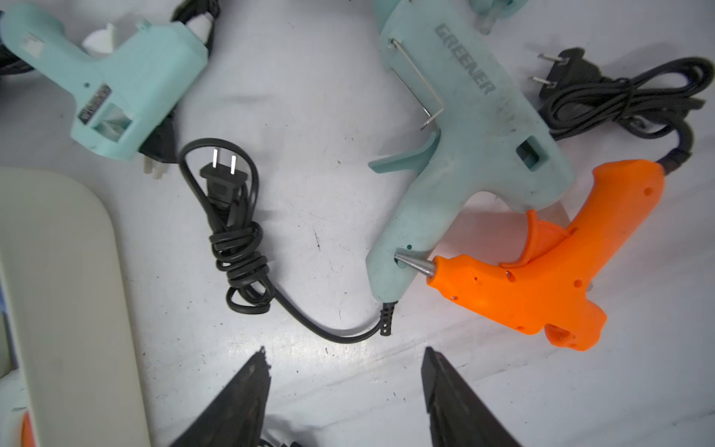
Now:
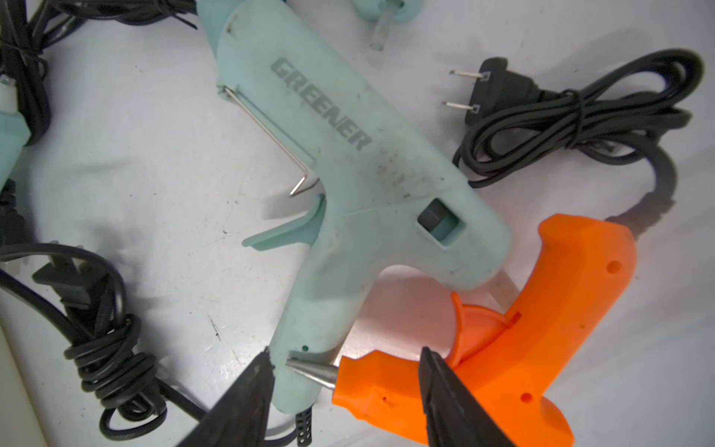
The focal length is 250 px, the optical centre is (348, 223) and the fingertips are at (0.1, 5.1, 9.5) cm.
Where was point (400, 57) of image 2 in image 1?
[499, 42]
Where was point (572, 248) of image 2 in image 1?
[620, 178]
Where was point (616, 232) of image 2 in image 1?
[653, 167]
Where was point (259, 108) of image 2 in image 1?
[413, 58]
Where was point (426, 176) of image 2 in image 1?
[528, 117]
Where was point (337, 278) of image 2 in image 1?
[445, 192]
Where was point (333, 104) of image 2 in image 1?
[473, 60]
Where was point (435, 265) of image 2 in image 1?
[520, 187]
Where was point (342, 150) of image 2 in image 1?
[473, 93]
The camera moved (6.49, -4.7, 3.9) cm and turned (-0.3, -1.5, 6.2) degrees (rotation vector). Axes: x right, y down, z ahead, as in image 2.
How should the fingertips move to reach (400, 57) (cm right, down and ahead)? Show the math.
Same point in image 1: (499, 42)
Lens distortion: small
With the camera's turn undone = (499, 42) rotated by (0.3, 1.5, -6.2) degrees = (488, 21)
Parallax in x = 488 - 400 = 88 px
Pixels from centre = 488 - 348 = 140 px
Depth = (focal length * move right - pixels from centre * move ahead) / parallax = (250 * 6.49 - 140 * 3.9) / 88 = (1622.5 - 546) / 88 = 1076.5 / 88 = 12.2 cm
Right of the camera ~ 2.5 cm
Down from the camera ~ -7.6 cm
From the fingertips = (right, down, depth) - fingertips = (2.5, -7.6, 12.2) - (0.1, 5.1, 9.5) = (2.4, -12.7, 2.7) cm
Is that point where the fingertips would close? no
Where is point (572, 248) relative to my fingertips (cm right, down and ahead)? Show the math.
Same point in image 1: (620, 178)
Lens distortion: small
With the camera's turn undone = (620, 178) rotated by (0.3, 1.5, -6.2) degrees = (628, 145)
Parallax in y = 145 - 248 = -103 px
Pixels from centre = 145 - 223 = -78 px
Depth = (focal length * move down - pixels from centre * move ahead) / parallax = (250 * (-4.7) - (-78) * 3.9) / (-103) = (-1175 - (-304.2)) / (-103) = -870.8 / (-103) = 8.5 cm
Right of the camera = (x - centre x) * depth / focal length = (572 - 348) * 8.5 / 250 = 7.6 cm
Down from the camera = (y - centre y) * depth / focal length = (248 - 223) * 8.5 / 250 = 0.8 cm
From the fingertips = (right, down, depth) - fingertips = (7.6, 0.8, 8.5) - (0.1, 5.1, 9.5) = (7.5, -4.3, -1.0) cm
Is that point where the fingertips would close? no
